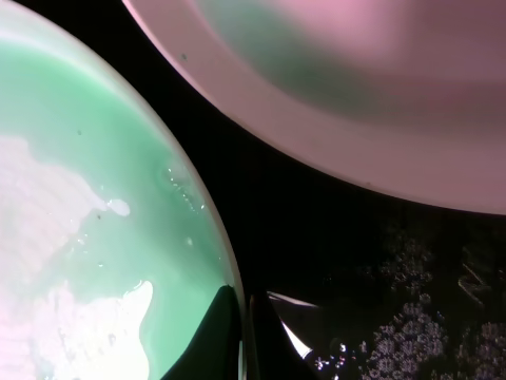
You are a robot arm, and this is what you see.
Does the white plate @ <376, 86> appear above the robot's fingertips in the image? yes
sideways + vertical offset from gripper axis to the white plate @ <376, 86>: 3.5 cm right and 5.9 cm up
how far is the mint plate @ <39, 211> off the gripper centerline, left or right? 6.5 cm left
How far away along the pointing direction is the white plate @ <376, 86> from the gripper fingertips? 1.4 cm
